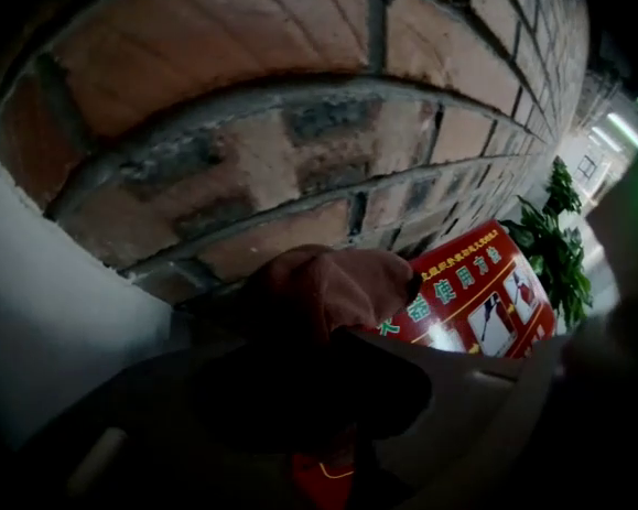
Query: distance from camera to the point at x=366, y=128?
(1) 3.0 cm
(2) 7.0 cm
(3) 4.6 cm
(4) 2.0 cm
Result: (2) 7.0 cm
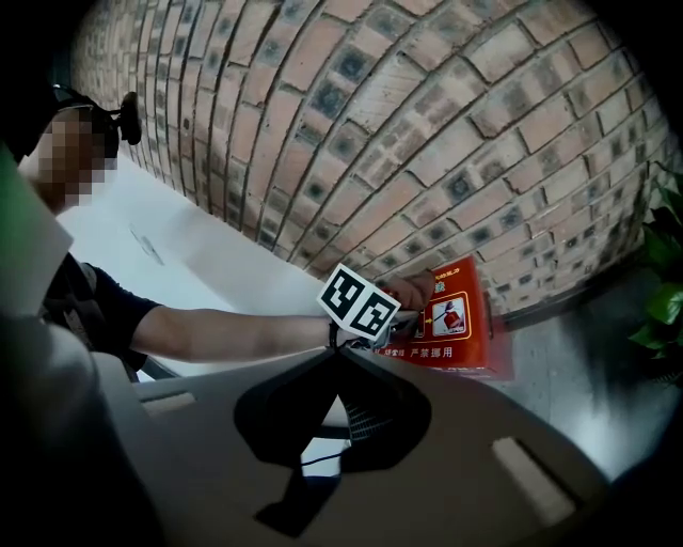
Query: distance from camera to the white curved wall located at x=192, y=256?
(1) 20.5 cm
(2) 40.8 cm
(3) 57.5 cm
(4) 28.9 cm
Result: (2) 40.8 cm
